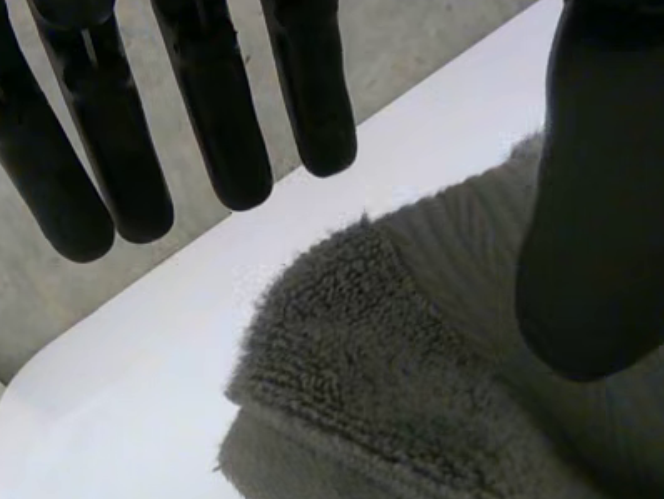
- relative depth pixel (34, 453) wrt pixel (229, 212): -16.5 cm.
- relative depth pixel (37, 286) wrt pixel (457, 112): 8.1 cm.
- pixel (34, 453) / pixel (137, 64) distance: 30.8 cm.
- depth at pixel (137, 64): 52.6 cm.
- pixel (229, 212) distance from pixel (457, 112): 21.5 cm.
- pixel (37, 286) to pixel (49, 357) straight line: 6.8 cm.
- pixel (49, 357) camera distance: 55.5 cm.
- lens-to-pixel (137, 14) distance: 51.3 cm.
